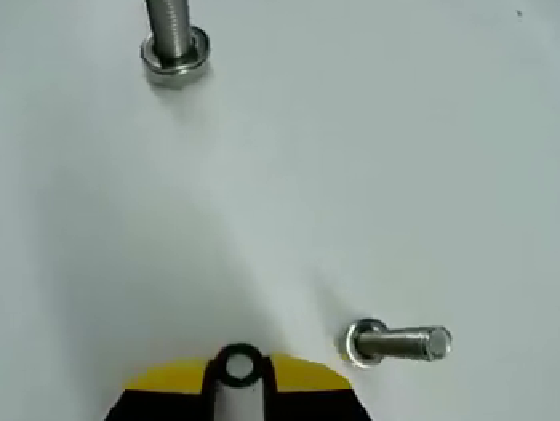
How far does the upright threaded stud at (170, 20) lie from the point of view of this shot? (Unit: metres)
0.132 metres.
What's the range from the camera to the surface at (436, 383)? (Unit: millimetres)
132 millimetres.
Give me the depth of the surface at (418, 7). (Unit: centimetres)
23.1 centimetres.
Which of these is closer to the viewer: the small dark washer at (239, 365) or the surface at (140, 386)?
The surface at (140, 386).
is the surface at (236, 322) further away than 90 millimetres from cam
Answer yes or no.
Yes.
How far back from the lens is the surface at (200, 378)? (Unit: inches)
3.4 inches.
